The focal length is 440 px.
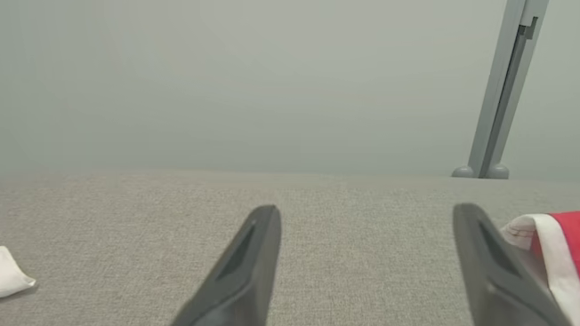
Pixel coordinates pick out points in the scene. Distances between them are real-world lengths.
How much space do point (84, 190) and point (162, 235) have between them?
0.12 meters

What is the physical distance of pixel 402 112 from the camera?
27.78 inches

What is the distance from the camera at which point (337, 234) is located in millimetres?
344

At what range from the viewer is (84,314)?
27.7 cm

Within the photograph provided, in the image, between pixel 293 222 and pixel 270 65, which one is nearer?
pixel 293 222

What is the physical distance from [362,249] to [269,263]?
0.24 meters

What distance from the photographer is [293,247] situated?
329mm

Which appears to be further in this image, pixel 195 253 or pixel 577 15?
pixel 577 15

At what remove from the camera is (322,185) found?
430 mm

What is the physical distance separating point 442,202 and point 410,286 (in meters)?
0.14

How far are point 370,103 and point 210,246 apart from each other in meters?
0.44

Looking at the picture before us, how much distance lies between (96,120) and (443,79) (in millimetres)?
543

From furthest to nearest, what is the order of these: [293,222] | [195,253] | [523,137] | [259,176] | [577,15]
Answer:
[523,137], [577,15], [259,176], [293,222], [195,253]

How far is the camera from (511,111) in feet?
2.31

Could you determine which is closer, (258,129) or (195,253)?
(195,253)

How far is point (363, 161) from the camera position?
0.75 metres

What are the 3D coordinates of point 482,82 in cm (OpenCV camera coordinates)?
(31.4, -13.5, 67.6)

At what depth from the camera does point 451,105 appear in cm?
69.6

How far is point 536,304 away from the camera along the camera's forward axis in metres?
0.07

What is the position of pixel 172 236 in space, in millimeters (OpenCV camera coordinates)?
(-86, 56, 346)

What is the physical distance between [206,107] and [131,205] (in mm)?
347

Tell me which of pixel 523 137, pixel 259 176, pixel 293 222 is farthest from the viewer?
pixel 523 137

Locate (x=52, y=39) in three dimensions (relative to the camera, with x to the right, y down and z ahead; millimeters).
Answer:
(-324, -171, 681)
